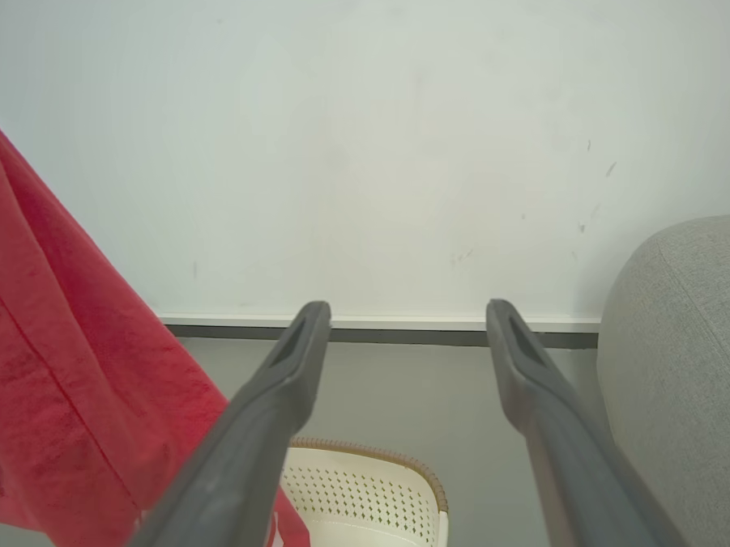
Prompt: what depth is the surface at column 658, row 419 at
Tell me briefly.
Response: Close to 310 mm.

Prompt: So how far is the surface at column 395, row 112 from the surface at column 565, row 172? Answer in a sentence.
Response: I get 261 mm.

Prompt: Between the surface at column 35, row 438 and the surface at column 348, row 352, how much farther out is the latter? Answer in a sentence.
Response: It's 670 mm farther away.

Prompt: between the surface at column 298, row 146 and the surface at column 565, row 172 which is further from camera
Tell me briefly.
Response: Looks like the surface at column 298, row 146.

Prompt: Depth of the surface at column 395, row 112 from the viewer? Tell me briefly.
Response: 593 mm, roughly.

